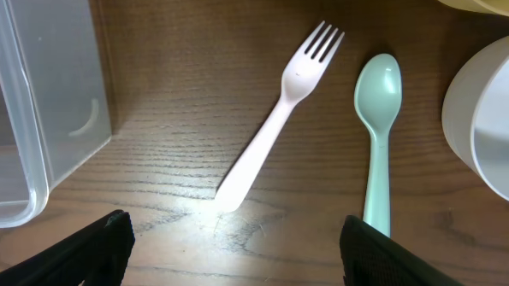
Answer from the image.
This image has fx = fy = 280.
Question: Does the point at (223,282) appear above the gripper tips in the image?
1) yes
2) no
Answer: 2)

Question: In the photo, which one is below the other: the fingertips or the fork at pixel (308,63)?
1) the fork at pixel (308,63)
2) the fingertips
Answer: 2)

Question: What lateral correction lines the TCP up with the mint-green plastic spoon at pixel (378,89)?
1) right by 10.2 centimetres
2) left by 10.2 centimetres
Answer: 1)

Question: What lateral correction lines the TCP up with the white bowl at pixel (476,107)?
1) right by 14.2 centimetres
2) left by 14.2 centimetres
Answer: 1)

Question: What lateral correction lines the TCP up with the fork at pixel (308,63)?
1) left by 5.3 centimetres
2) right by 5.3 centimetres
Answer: 2)

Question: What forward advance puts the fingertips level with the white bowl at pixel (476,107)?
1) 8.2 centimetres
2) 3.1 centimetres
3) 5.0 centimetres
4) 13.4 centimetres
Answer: 1)

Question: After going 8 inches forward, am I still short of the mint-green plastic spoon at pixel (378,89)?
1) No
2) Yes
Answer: 1)

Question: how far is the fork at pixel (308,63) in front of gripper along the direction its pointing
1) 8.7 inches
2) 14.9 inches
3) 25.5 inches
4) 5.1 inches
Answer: 4)

